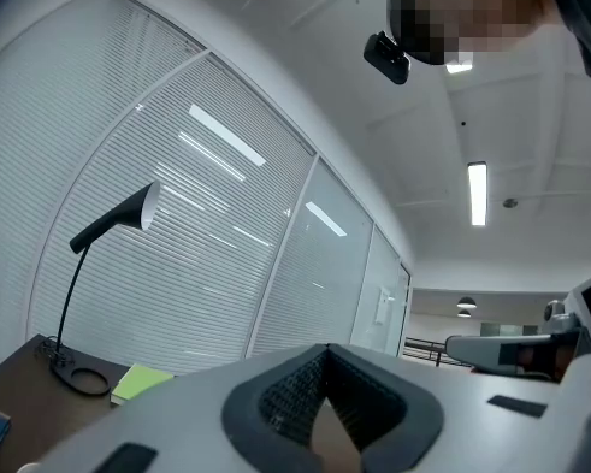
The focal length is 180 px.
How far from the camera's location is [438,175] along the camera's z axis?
2251mm

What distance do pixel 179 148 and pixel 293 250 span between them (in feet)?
2.782

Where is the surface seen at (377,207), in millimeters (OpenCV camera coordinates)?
(996, -377, 2096)

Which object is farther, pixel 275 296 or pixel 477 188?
pixel 477 188

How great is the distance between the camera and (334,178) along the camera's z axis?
1.570 metres

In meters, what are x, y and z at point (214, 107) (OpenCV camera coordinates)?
(-0.464, -0.720, 0.904)

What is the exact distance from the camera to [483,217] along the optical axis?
165.1 centimetres

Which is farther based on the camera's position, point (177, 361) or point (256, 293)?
point (256, 293)

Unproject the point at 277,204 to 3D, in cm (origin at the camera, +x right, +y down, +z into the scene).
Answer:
(-11.4, -20.4, 114.8)

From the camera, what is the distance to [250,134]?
105.6 centimetres

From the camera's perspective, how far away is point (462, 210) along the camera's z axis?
247.1 cm

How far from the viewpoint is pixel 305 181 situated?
1326 mm

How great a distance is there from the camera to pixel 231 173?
962 millimetres

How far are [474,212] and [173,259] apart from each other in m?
3.013

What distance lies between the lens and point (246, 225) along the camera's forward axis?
99.6cm

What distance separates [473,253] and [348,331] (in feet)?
9.924

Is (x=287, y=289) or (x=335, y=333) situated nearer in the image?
(x=287, y=289)

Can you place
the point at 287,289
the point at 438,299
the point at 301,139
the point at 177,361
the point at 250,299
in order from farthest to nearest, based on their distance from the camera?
the point at 438,299
the point at 301,139
the point at 287,289
the point at 250,299
the point at 177,361

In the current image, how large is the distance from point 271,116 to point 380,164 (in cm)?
181.3

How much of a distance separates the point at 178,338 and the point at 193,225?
0.518m

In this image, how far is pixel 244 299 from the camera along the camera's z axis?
0.941 metres

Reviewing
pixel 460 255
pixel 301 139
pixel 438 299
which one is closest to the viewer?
pixel 301 139

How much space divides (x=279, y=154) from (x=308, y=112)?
22.86 inches
